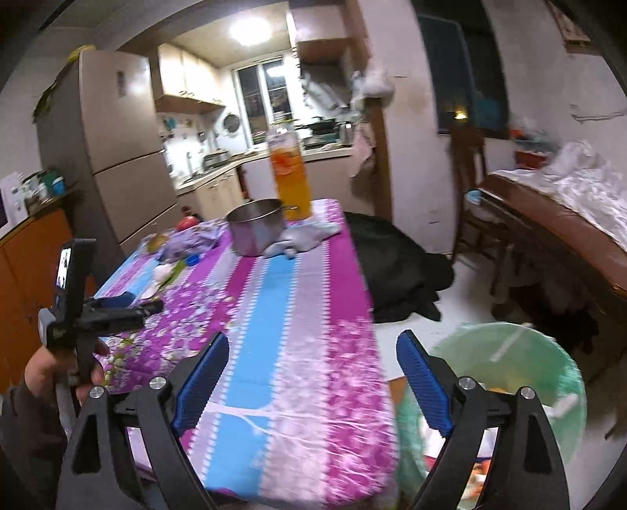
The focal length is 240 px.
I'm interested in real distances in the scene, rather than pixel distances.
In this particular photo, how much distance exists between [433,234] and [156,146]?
1.883 m

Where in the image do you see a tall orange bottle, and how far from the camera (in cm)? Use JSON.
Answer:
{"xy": [292, 184], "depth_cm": 59.4}

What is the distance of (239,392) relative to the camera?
243mm

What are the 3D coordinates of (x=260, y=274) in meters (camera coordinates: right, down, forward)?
(-0.100, 0.012, 0.448)

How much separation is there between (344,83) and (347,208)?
50.36 inches

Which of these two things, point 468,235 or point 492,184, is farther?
point 468,235

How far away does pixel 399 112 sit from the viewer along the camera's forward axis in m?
1.133

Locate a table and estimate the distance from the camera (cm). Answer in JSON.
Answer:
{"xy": [274, 314], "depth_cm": 35.1}

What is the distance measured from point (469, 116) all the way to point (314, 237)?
64.02 inches

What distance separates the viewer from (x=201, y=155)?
2.749m

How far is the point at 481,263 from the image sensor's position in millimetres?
1436

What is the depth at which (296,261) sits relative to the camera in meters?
0.470

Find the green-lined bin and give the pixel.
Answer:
[549, 353]

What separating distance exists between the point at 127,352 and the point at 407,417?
0.431 metres

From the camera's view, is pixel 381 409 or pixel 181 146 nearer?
pixel 381 409

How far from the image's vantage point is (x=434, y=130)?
46.59 inches

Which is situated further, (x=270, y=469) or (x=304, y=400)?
(x=304, y=400)

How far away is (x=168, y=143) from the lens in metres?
2.019

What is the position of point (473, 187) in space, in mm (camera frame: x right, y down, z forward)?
(1069, -534, 1272)

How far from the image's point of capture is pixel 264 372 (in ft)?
0.868
